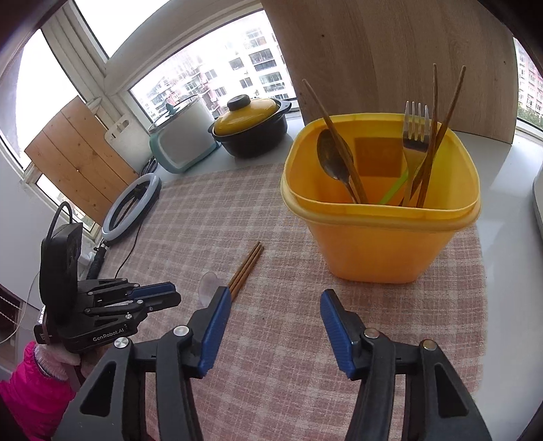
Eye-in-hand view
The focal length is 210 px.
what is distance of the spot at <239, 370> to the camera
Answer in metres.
0.196 m.
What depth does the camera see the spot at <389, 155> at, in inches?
7.1 in.
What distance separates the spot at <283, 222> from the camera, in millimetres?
304 mm.
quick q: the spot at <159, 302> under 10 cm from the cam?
No.
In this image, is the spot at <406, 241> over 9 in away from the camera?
No.
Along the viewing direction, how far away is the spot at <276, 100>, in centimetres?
41.6 cm.
